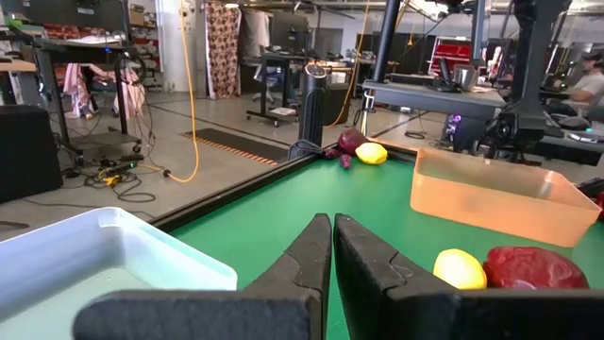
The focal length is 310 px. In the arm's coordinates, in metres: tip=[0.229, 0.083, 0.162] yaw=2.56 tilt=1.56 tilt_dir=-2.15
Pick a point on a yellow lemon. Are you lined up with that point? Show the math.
Yellow lemon: pixel (458, 268)
Spot straight below the gripper: below the image
Offset right in the image ≈ 0.160 m
Offset up in the image ≈ 0.161 m
Image right, in the arm's axes = (cos(yaw), sin(yaw)) = (cos(2.56), sin(2.56)) = (-0.836, 0.549)
Image up, in the arm's axes = (-sin(yaw), cos(yaw)) = (-0.549, -0.836)
Move = offset right × image right + offset up × image up = 0.160 × (-0.836, 0.549) + 0.161 × (-0.549, -0.836) = (-0.222, -0.047) m
Target = tip + move = (0.229, 0.083) + (-0.222, -0.047) = (0.007, 0.036) m
Distance to move = √((-0.222)² + (-0.047)²) = 0.227 m
Lined up (within 0.02 m)? 0.227 ≥ 0.02, so no
